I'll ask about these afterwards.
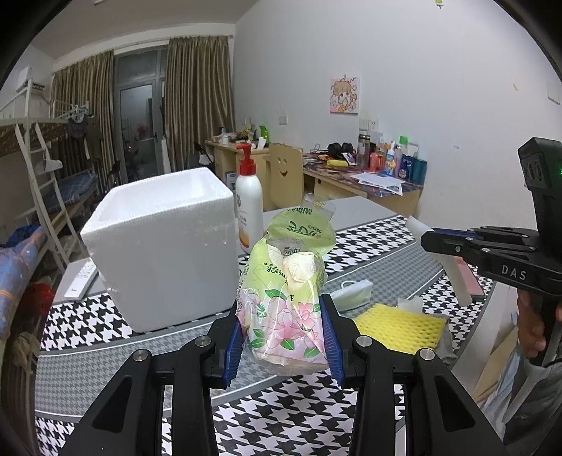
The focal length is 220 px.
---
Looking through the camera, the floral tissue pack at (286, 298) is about 10.5 centimeters away.
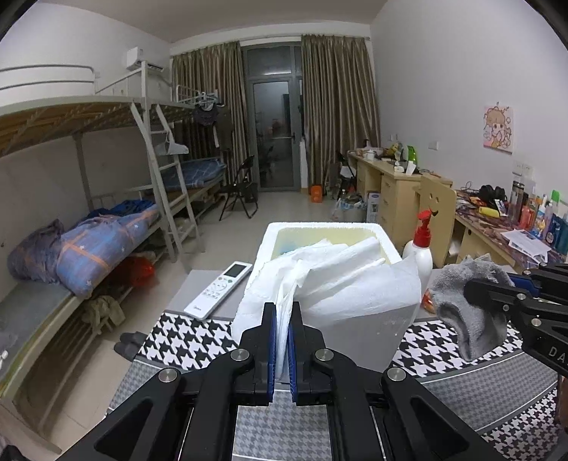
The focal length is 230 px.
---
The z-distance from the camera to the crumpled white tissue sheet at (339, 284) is 12.8 centimeters.
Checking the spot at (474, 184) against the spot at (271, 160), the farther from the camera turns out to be the spot at (271, 160).
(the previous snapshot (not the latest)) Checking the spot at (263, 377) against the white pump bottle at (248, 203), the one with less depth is the spot at (263, 377).
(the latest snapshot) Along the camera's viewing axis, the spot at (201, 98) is 262.6 centimeters out.
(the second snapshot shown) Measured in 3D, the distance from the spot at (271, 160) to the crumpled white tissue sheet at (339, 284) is 390.7 centimeters.
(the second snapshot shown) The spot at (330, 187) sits 340.5 centimeters from the camera.
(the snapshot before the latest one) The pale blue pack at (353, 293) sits 26.4 centimeters from the camera.
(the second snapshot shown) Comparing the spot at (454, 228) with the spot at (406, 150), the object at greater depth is the spot at (406, 150).
